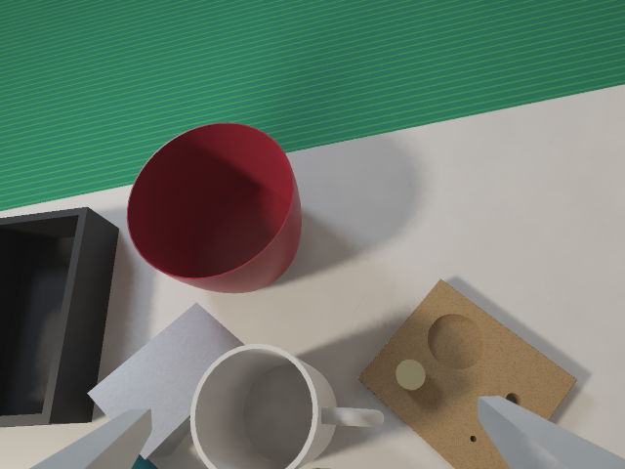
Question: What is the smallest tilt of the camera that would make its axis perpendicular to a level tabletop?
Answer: 25 deg

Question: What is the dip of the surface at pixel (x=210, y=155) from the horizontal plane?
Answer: 83 deg

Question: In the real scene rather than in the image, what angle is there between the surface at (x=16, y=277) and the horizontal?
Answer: 89 deg

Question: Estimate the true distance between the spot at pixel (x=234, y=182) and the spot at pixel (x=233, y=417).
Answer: 21 cm

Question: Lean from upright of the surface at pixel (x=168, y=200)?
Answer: 8 deg

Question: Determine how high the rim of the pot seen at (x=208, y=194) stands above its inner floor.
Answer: 8 cm

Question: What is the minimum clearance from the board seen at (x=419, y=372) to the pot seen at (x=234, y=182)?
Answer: 10 cm

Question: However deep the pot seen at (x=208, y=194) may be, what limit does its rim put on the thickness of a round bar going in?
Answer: 13 cm

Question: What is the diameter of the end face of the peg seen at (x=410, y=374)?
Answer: 2 cm

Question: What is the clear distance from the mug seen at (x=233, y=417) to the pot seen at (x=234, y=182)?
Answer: 5 cm

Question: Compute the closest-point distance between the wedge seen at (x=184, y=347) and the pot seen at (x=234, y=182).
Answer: 2 cm

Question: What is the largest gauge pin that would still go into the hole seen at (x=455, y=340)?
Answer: 4 cm

